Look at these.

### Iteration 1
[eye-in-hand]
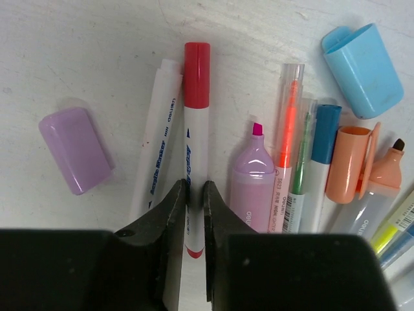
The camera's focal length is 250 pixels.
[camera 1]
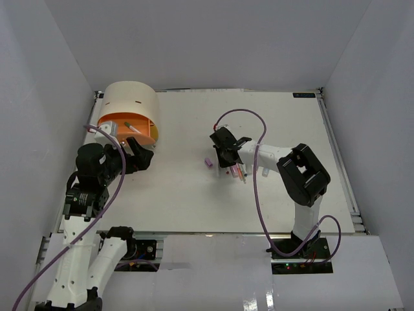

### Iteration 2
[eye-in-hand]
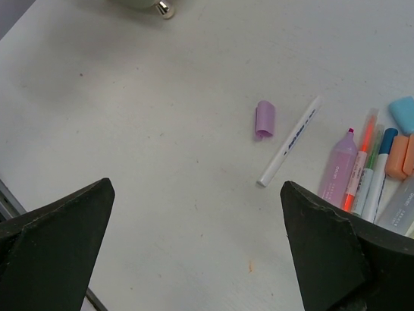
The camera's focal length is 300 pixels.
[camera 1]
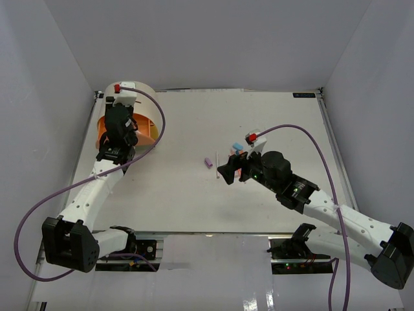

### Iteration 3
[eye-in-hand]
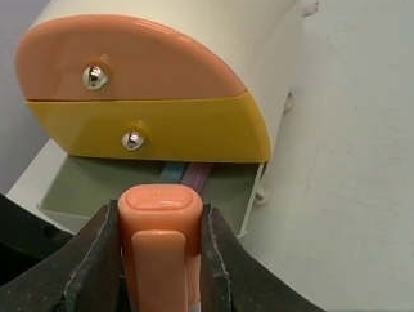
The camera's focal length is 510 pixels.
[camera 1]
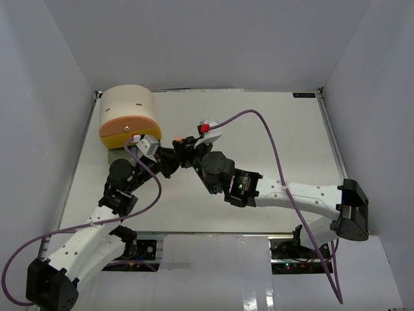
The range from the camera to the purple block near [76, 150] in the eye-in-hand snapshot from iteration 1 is 12 cm.
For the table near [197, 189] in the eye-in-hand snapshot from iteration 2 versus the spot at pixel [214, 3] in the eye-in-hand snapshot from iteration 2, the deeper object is the spot at pixel [214, 3] in the eye-in-hand snapshot from iteration 2.
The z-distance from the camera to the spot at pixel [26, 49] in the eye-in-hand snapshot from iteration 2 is 56 cm.
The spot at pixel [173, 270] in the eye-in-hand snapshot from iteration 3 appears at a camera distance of 14 cm.
